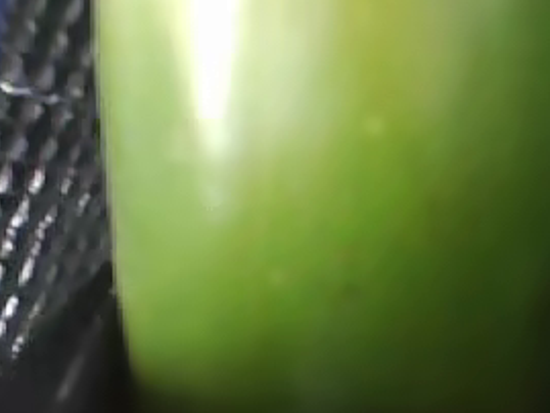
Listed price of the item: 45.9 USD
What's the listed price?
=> 45.9 USD
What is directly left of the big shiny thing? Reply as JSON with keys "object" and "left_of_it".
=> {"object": "shiny green object", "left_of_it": "black textured material"}
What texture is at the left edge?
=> Bumpy, woven-looking
how far away is the spot @ x=352, y=131 from pixel x=450, y=25
Report lengths in inches.
=> 0.4 inches
distance from camera to the spot @ x=352, y=131? Report lengths in inches.
=> 3.0 inches
quick q: pixel x=324, y=133 under 2 inches from the cam?
=> no
Pixel x=93, y=391 is less than 8 inches from camera, true?
=> yes
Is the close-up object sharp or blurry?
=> Blurry
